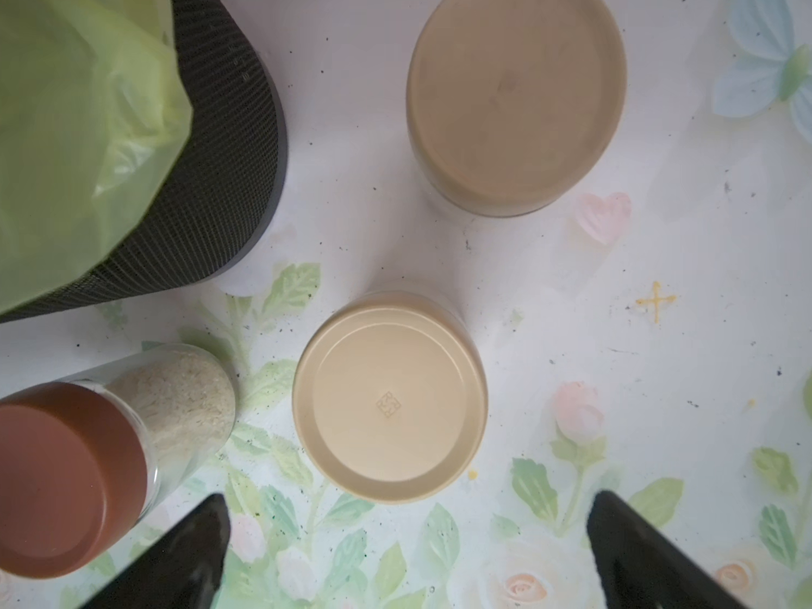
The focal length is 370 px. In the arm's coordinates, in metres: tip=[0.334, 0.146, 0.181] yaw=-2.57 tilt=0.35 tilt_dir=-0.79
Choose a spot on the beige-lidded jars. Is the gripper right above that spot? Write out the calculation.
Beige-lidded jars: at (388, 398)
Spot straight below the gripper: (422, 408)
Offset right in the picture ≈ -0.014 m
Offset up in the picture ≈ 0.003 m
Picture right, in the arm's axes = (cos(yaw), sin(yaw)) = (cos(-2.57), sin(-2.57)) = (-0.841, -0.541)
Picture up, in the arm's axes = (-sin(yaw), cos(yaw)) = (0.541, -0.841)
Move = offset right × picture right + offset up × picture up = -0.014 × (-0.841, -0.541) + 0.003 × (0.541, -0.841) = (0.013, 0.005) m
New position = tip + move = (0.334, 0.146) + (0.013, 0.005) = (0.347, 0.151) m
Length of the move = √(0.013² + 0.005²) = 0.014 m
Lined up (within 0.02 m)? 0.014 < 0.02, so yes
